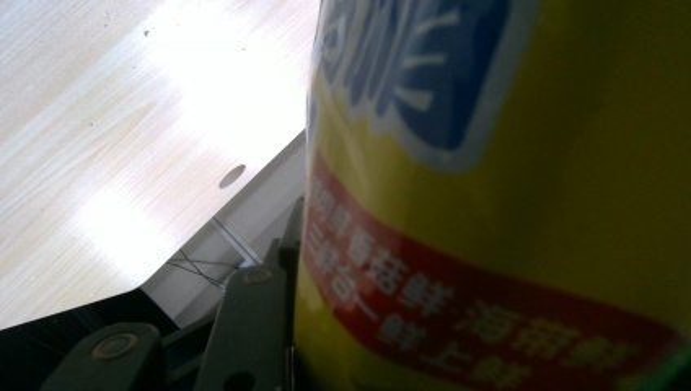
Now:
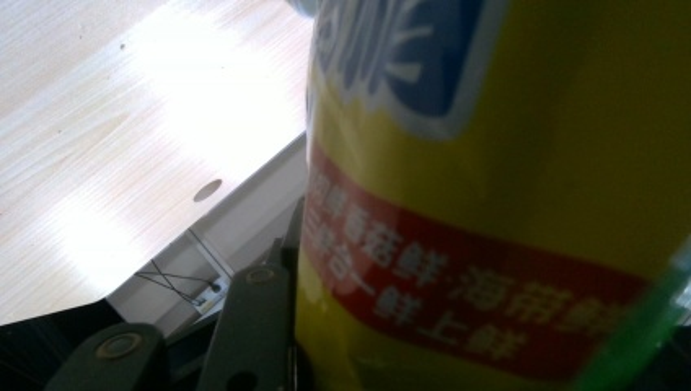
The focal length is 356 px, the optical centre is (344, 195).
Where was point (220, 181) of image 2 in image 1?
[244, 166]
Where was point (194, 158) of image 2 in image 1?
[219, 145]
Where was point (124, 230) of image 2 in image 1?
[155, 220]
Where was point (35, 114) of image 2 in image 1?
[67, 108]
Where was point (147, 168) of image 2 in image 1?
[174, 157]
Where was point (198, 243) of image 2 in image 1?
[221, 229]
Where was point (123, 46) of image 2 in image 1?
[146, 33]
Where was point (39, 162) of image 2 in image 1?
[74, 156]
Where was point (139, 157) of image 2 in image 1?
[166, 146]
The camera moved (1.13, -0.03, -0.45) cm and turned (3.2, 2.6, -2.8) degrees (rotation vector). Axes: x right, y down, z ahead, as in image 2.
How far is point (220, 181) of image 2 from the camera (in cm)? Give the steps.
Match in image 1: (244, 166)
Lens distortion: small
Without the rotation = (244, 166) rotated by (-3.2, -2.6, 2.8) degrees = (228, 180)
Parallax in x = 228 - 220 = 8 px, too small to triangulate
Depth ≈ 47.0 cm
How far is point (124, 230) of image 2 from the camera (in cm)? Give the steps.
Match in image 1: (155, 220)
Lens distortion: small
Without the rotation = (155, 220) rotated by (-3.2, -2.6, 2.8) degrees = (131, 231)
Parallax in x = 131 - 124 = 7 px, too small to triangulate
Depth ≈ 37.2 cm
